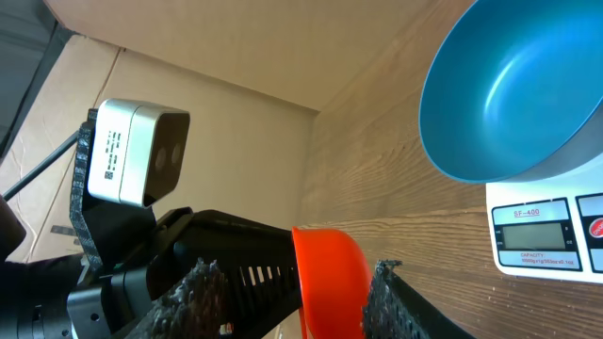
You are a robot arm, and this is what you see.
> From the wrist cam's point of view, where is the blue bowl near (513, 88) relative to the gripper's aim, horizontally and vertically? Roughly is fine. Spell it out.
Twenty centimetres right and two centimetres up.
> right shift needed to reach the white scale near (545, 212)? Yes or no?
Yes.
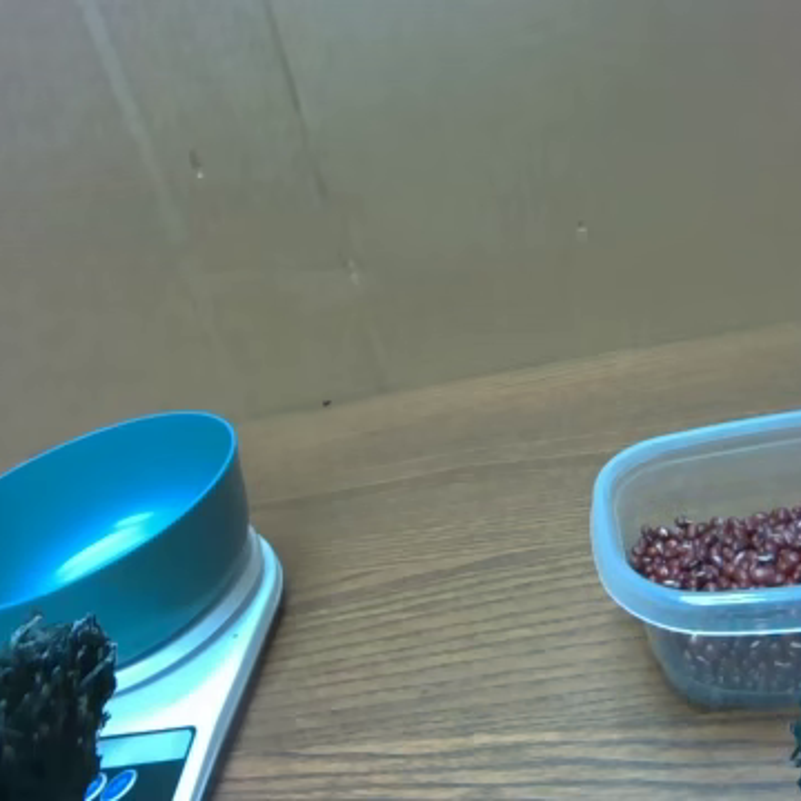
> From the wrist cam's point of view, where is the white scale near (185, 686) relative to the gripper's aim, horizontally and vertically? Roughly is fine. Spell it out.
Thirteen centimetres left and nineteen centimetres down.
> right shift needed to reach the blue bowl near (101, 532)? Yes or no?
No.
